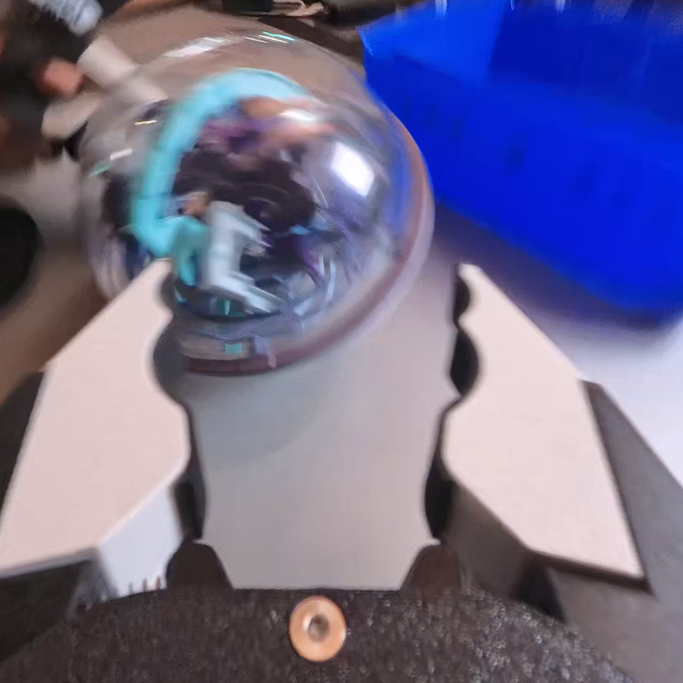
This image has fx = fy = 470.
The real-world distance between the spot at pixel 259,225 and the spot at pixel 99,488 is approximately 12.1 centimeters.
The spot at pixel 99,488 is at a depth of 6.8 centimeters.
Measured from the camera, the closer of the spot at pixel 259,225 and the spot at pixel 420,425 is the spot at pixel 259,225.
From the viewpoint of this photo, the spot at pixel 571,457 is 7.7 centimeters away.
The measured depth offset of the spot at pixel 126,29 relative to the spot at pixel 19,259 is 29.5 centimeters.
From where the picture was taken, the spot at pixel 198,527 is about 8.0 centimeters away.
